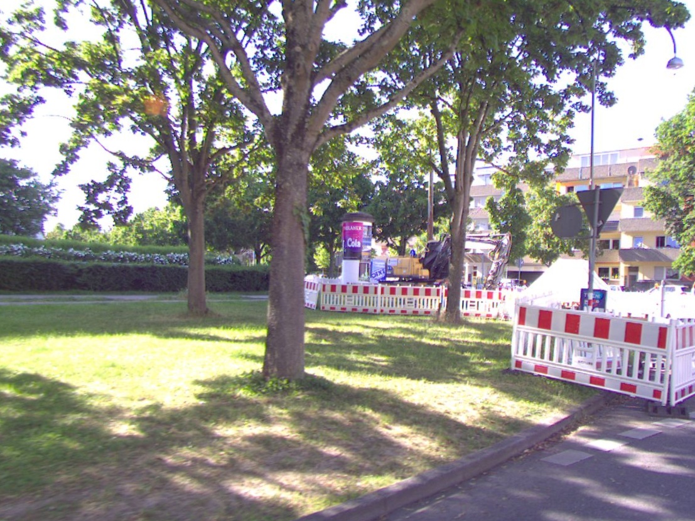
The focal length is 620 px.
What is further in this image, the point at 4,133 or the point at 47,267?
the point at 47,267

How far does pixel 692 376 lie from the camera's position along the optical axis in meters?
7.84

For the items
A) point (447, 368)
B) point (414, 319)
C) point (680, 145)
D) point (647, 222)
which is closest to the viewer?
point (447, 368)

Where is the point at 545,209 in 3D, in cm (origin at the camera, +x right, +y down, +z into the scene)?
(1800, -440, 5642)

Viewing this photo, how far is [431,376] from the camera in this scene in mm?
8233

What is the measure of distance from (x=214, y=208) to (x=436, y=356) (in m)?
13.6

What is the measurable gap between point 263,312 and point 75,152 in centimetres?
725

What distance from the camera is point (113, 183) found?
19787 mm

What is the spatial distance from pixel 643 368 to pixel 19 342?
11.0m

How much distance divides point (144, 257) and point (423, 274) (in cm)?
1626

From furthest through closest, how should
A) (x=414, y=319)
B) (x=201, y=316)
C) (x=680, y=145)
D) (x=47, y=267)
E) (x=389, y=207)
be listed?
(x=680, y=145) > (x=389, y=207) > (x=47, y=267) > (x=414, y=319) > (x=201, y=316)

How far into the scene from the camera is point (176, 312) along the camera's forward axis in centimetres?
1726

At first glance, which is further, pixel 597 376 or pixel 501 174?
pixel 501 174

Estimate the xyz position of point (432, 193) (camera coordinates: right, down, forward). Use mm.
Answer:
(4932, -3686, 36016)

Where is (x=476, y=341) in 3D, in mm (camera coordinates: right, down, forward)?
(2544, 1543, 12170)

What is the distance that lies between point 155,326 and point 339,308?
27.7 feet

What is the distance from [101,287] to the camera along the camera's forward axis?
28361 millimetres

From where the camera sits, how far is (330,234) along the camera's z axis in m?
47.8

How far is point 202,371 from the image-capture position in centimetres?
829

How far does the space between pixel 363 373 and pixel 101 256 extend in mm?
28746

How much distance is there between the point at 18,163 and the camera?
140 feet

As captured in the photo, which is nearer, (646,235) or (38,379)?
(38,379)

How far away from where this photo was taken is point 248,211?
54255 millimetres
